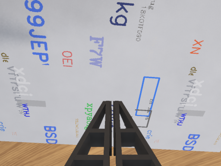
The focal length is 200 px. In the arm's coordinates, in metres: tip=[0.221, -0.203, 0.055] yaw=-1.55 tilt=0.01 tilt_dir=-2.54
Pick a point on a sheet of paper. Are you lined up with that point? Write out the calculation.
Sheet of paper: at (112, 65)
Going straight down, the gripper lands at: (111, 46)
Gap right in the image ≈ 0.002 m
Gap up in the image ≈ -0.018 m
Image right, in the arm's axes = (cos(yaw), sin(yaw)) = (cos(-1.55), sin(-1.55)) = (0.021, -1.000)
Image up, in the arm's axes = (-sin(yaw), cos(yaw)) = (1.000, 0.021)
Move = gap right × image right + gap up × image up = 0.002 × (0.021, -1.000) + (-0.018) × (1.000, 0.021) = (-0.018, -0.002) m
Goal = tip + move = (0.221, -0.203) + (-0.018, -0.002) = (0.203, -0.205) m
Distance to move = √((-0.018)² + (-0.002)²) = 0.018 m
Lined up (within 0.02 m)? 0.018 < 0.02, so yes
